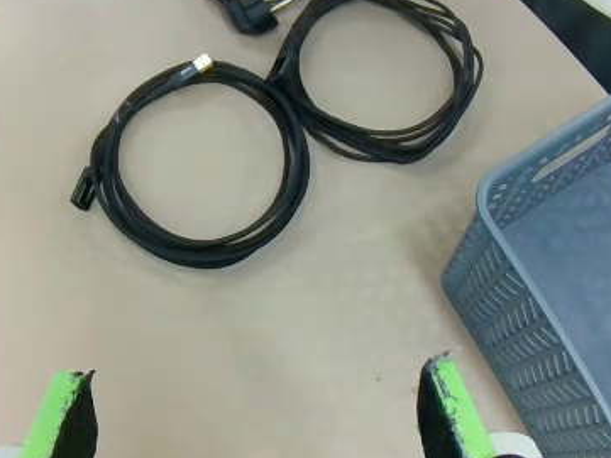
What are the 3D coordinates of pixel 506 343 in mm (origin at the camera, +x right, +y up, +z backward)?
(127, -72, -367)

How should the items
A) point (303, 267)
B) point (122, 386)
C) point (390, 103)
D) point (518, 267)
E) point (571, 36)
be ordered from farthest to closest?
1. point (571, 36)
2. point (390, 103)
3. point (303, 267)
4. point (122, 386)
5. point (518, 267)

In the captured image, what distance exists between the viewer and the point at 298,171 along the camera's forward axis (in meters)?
0.440

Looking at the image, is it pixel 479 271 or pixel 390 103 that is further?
pixel 390 103

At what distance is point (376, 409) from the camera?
0.396 meters

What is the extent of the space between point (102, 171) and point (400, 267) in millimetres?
229

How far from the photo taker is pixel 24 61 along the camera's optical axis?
1.594 feet

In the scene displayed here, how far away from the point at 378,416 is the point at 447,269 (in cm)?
10.8

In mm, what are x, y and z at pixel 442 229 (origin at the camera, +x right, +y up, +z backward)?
(101, 0, -446)

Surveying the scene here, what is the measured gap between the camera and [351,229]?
0.442 m

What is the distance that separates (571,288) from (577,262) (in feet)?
0.071

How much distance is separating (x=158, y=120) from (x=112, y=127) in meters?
0.038

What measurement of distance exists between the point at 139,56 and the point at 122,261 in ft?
0.597

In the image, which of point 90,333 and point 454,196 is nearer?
point 90,333

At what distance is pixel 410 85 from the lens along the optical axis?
0.492 meters

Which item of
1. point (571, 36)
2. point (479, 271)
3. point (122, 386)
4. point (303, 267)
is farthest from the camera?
point (571, 36)

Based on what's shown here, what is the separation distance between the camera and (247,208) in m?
0.444

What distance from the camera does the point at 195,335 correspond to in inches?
16.08

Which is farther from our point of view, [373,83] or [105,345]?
[373,83]

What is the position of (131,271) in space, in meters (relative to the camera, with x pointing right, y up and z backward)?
(-0.123, -0.031, -0.423)

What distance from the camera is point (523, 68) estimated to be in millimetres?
507

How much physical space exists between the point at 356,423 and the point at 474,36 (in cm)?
34.4

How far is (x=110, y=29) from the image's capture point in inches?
19.73
